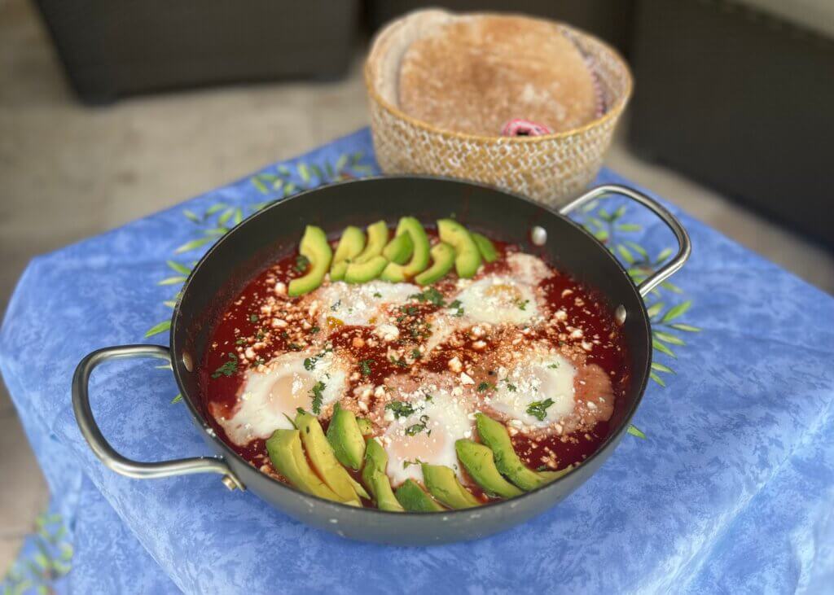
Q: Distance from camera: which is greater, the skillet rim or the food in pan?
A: the food in pan
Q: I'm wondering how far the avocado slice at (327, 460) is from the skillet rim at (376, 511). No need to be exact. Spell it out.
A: seventy-four millimetres
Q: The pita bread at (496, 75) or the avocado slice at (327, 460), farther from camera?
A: the pita bread
